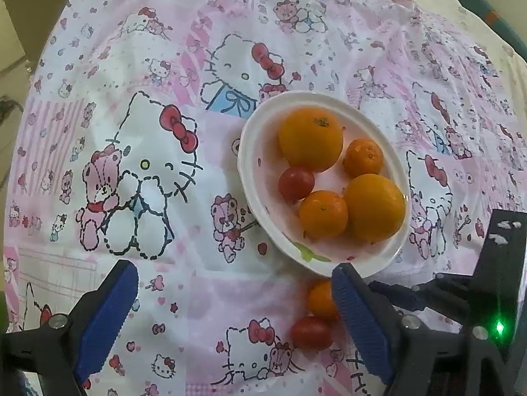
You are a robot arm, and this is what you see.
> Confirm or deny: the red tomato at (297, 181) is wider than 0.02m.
Yes.
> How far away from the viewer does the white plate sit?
~0.251m.
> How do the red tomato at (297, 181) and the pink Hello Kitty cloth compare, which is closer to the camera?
The red tomato.
